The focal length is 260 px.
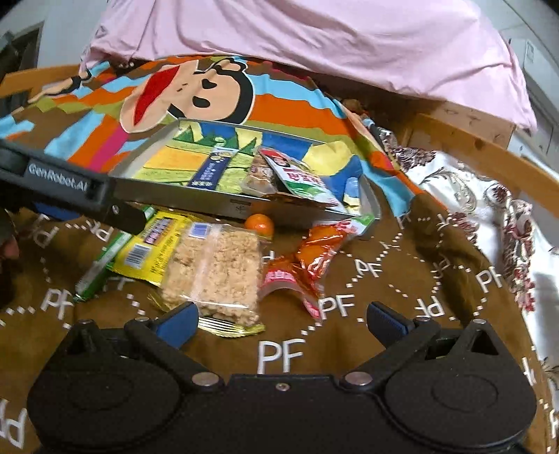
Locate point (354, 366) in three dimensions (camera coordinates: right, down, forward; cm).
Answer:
(4.9, 8.6, 15.9)

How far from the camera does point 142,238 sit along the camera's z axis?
220 millimetres

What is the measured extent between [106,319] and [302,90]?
649 millimetres

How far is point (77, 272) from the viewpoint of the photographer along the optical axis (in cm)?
16.9

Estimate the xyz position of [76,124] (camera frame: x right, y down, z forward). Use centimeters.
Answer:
(-37.0, -21.0, 32.5)

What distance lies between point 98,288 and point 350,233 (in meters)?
0.229

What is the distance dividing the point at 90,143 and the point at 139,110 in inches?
5.62

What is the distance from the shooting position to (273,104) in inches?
21.61

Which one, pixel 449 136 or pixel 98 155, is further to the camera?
pixel 449 136

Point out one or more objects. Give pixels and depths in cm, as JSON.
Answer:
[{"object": "orange snack bag", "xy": [307, 258], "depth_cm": 22.3}, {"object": "metal tray", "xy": [196, 199], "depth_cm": 28.9}, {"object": "rice cracker pack", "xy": [217, 269], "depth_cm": 19.9}]

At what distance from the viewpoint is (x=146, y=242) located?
8.55 inches

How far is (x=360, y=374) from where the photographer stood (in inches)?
2.21

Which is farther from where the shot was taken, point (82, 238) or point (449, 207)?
point (449, 207)

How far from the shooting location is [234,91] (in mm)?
546

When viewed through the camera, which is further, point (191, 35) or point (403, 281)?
point (191, 35)

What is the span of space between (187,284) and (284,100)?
0.531 m

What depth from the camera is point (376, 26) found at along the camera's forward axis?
1.664 ft

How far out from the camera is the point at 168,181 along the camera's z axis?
13.52 inches
